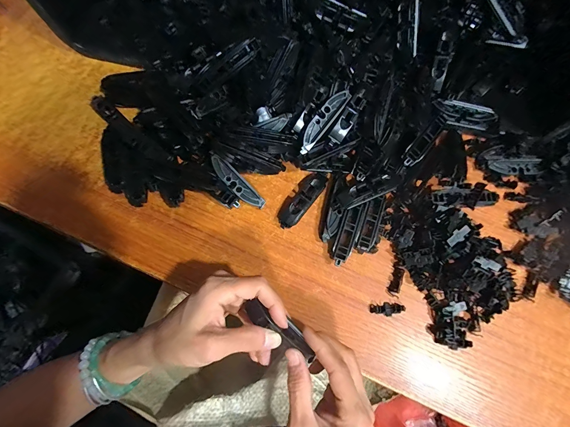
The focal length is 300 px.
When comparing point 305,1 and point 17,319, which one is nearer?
point 305,1

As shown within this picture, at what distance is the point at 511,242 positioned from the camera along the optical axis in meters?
0.34

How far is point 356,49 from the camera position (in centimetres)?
33.8

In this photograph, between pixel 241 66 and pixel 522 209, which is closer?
pixel 241 66

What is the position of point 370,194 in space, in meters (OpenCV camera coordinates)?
(0.092, -0.021, 0.326)

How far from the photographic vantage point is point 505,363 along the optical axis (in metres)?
0.30

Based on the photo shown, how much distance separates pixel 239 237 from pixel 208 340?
131 mm

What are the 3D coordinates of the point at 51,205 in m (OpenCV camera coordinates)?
(-0.260, -0.009, 0.335)

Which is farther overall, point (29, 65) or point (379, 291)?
point (29, 65)

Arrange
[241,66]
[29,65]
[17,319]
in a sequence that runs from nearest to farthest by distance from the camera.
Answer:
[241,66], [29,65], [17,319]

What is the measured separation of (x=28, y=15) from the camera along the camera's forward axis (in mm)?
410

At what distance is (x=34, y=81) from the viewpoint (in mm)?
380

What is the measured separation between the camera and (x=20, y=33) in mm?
399

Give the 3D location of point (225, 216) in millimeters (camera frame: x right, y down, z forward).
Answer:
(-68, 4, 344)

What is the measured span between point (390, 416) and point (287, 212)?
0.71 meters

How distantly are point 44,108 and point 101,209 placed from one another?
15.9 cm

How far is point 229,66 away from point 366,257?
9.82 inches

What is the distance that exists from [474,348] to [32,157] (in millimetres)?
532

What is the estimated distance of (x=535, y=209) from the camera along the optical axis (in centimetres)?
34.5

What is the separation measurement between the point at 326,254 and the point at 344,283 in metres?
0.04

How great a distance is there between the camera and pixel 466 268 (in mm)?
304

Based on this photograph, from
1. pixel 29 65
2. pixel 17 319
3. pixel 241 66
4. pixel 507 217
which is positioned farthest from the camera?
pixel 17 319

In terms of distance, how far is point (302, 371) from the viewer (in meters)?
0.24
